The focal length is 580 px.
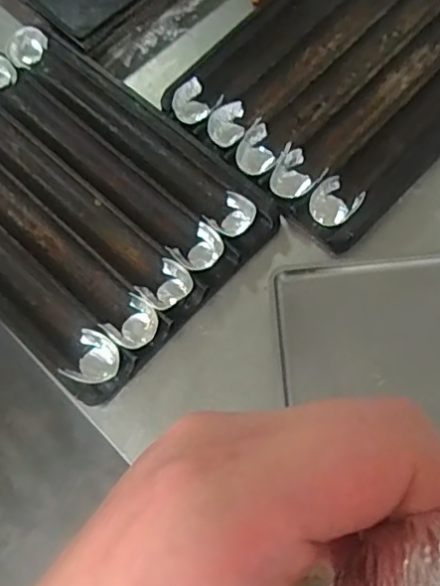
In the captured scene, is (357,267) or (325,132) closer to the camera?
(357,267)

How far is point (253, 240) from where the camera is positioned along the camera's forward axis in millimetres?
877

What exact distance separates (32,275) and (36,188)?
0.536 feet

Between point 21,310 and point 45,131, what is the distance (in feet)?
1.11

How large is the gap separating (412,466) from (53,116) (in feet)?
3.46

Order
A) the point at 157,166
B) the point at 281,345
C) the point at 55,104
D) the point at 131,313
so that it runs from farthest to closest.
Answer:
the point at 55,104, the point at 157,166, the point at 131,313, the point at 281,345

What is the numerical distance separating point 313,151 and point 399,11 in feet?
1.04

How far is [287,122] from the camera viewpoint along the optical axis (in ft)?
3.13

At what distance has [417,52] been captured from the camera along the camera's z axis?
0.97 meters

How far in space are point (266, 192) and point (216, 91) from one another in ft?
0.71

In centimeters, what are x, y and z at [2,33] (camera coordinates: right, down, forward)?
(-41.2, -49.3, 116.4)

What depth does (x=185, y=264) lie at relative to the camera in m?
0.86

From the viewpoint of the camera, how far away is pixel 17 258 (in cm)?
93.8

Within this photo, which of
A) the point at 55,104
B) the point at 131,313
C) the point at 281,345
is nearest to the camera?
the point at 281,345

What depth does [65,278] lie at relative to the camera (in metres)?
0.91

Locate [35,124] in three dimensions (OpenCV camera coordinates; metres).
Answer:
(-0.319, -0.291, 1.051)

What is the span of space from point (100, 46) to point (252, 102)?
0.992ft

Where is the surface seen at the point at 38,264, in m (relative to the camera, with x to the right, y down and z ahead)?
(-0.279, -0.042, 0.923)

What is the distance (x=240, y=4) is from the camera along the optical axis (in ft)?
3.56

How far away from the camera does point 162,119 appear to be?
38.57 inches

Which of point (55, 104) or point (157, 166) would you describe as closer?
point (157, 166)

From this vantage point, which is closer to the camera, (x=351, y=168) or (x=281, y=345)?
(x=281, y=345)

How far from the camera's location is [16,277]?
91.5 centimetres
